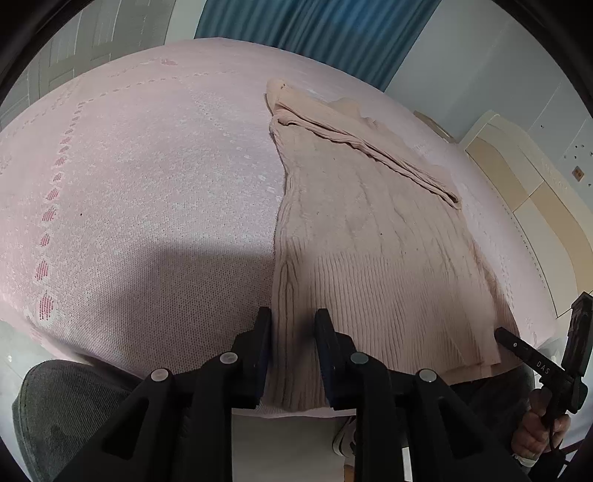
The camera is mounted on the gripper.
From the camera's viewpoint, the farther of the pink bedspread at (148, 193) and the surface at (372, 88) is the surface at (372, 88).
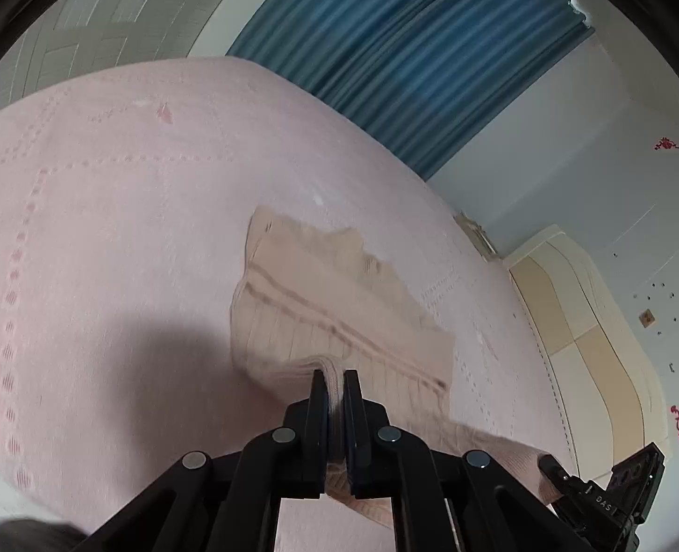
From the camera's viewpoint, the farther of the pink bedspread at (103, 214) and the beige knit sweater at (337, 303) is the beige knit sweater.
